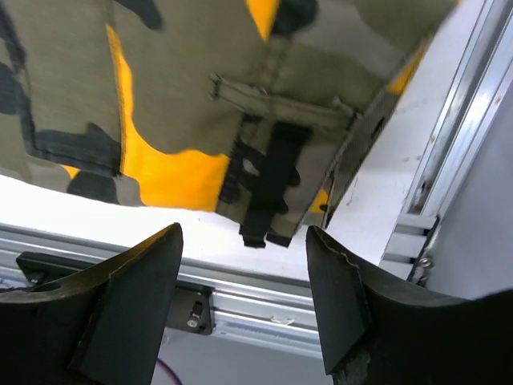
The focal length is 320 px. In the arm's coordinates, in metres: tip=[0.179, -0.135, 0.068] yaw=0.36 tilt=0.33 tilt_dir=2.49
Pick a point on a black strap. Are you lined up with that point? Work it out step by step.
Black strap: at (269, 188)
Where the gripper would land: (252, 205)
Error right in the picture ≈ 0.008 m
Error up in the picture ≈ 0.010 m
Picture right, in the arm's axes = (cos(yaw), sin(yaw)) = (cos(0.36), sin(0.36)) = (0.936, 0.352)
Picture up, in the arm's axes = (-sin(yaw), cos(yaw)) = (-0.352, 0.936)
Move = error right * picture right + error up * picture up = 0.008 * (0.936, 0.352) + 0.010 * (-0.352, 0.936) = (0.004, 0.012) m
New position = tip + move = (0.179, -0.135) + (0.004, 0.012) = (0.183, -0.123) m
Length of the move = sqrt(0.004^2 + 0.012^2) = 0.013 m
Lined up (within 0.02 m)? 0.013 < 0.02, so yes
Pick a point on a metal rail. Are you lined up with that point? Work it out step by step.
Metal rail: at (449, 143)
Where the gripper would land: (252, 205)
Error right in the picture ≈ 0.110 m
Error up in the picture ≈ 0.019 m
Picture right, in the arm's axes = (cos(yaw), sin(yaw)) = (cos(0.36), sin(0.36)) = (0.936, 0.352)
Picture up, in the arm's axes = (-sin(yaw), cos(yaw)) = (-0.352, 0.936)
Move = error right * picture right + error up * picture up = 0.110 * (0.936, 0.352) + 0.019 * (-0.352, 0.936) = (0.096, 0.057) m
New position = tip + move = (0.179, -0.135) + (0.096, 0.057) = (0.275, -0.078) m
Length of the move = sqrt(0.096^2 + 0.057^2) = 0.112 m
Lined up (within 0.02 m)? 0.112 >= 0.02, so no
